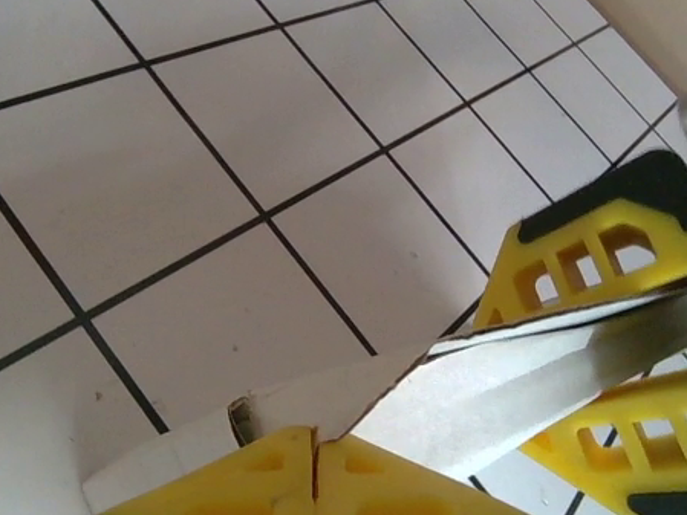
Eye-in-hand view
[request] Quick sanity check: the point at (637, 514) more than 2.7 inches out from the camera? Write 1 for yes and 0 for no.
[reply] 1
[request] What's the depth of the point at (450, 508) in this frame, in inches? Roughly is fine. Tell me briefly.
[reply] I'd say 3 inches.
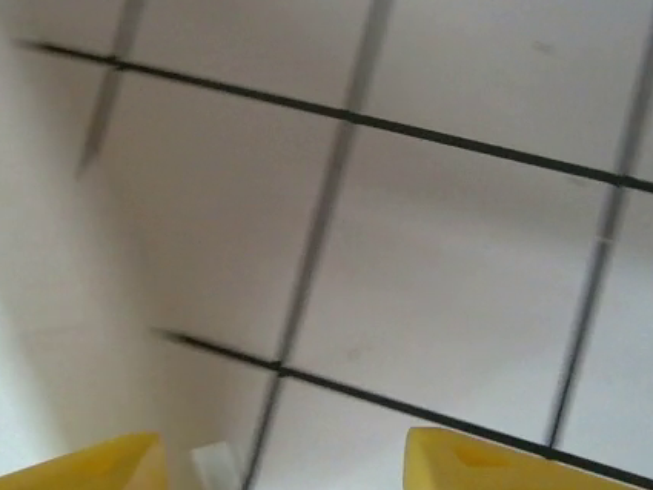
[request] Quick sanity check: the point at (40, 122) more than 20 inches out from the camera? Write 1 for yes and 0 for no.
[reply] 0
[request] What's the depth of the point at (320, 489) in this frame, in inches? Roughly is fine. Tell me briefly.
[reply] I'd say 9 inches.
